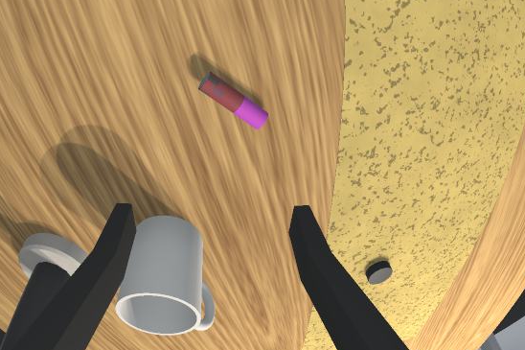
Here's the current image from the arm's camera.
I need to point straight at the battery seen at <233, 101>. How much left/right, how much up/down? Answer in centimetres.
Right 1.3 centimeters / up 0.9 centimeters.
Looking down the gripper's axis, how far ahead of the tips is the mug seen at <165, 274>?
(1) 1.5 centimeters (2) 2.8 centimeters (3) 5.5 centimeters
(3) 5.5 centimeters
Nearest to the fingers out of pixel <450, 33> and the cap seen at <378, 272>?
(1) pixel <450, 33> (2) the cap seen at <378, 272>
(1) pixel <450, 33>
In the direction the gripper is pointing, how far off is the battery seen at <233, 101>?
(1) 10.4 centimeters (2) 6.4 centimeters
(1) 10.4 centimeters
